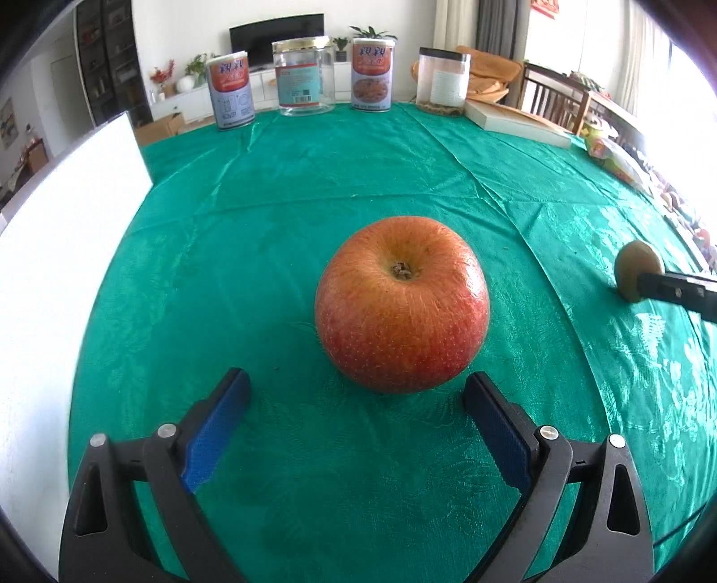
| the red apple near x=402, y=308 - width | 5.8 centimetres |
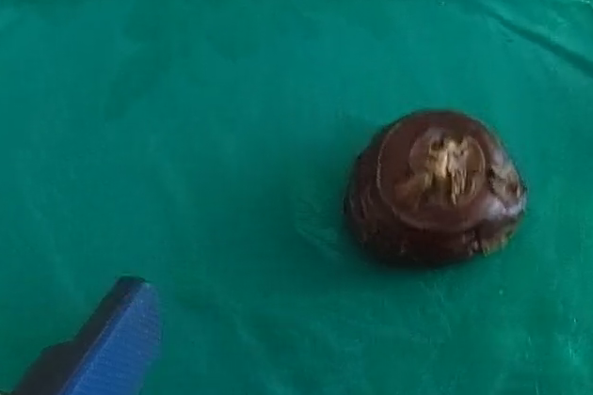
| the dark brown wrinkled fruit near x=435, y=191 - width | 4.3 centimetres |
